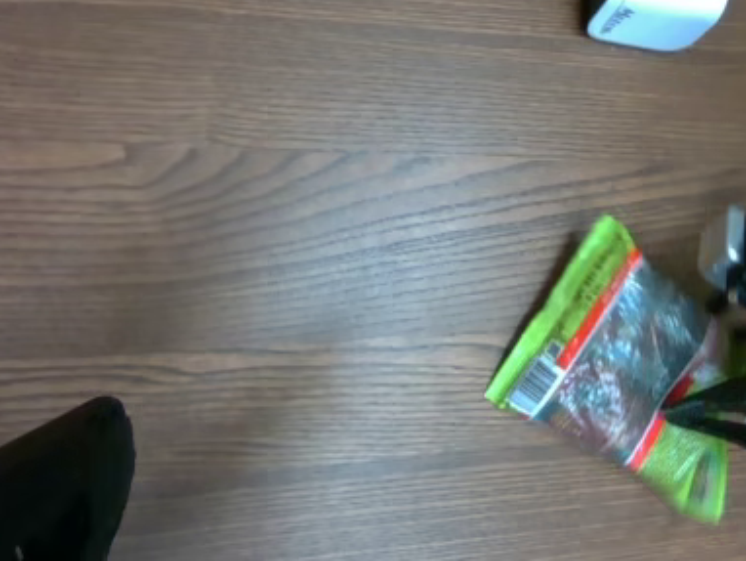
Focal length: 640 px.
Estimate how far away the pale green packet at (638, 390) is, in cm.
41.8
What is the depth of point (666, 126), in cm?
48.7
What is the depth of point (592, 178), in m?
0.462
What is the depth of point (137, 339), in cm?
36.3
